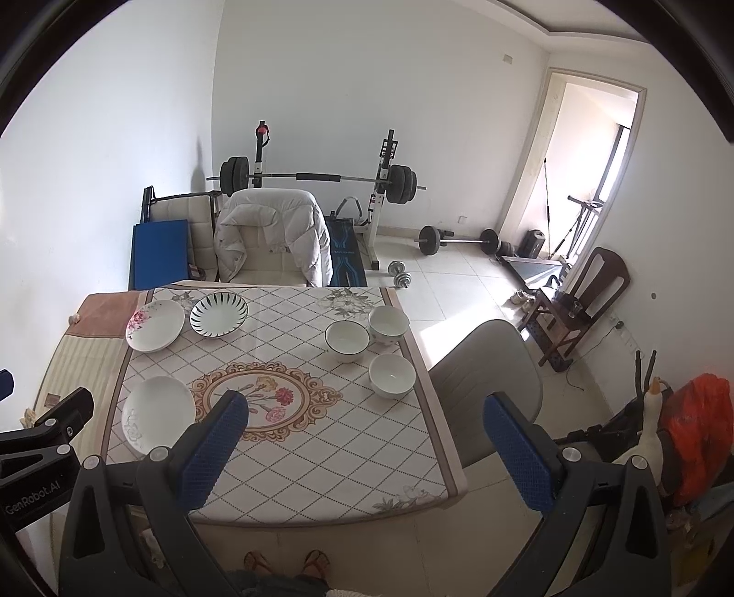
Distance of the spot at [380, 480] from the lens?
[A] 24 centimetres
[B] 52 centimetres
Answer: B
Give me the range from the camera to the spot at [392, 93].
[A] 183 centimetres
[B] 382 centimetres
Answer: A
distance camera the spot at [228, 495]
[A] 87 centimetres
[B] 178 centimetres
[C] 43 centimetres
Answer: C
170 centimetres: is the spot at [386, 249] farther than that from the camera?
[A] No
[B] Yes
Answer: B
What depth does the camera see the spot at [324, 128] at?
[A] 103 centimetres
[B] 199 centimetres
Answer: B
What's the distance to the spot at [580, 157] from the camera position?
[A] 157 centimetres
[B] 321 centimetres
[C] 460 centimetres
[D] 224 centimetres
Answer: D
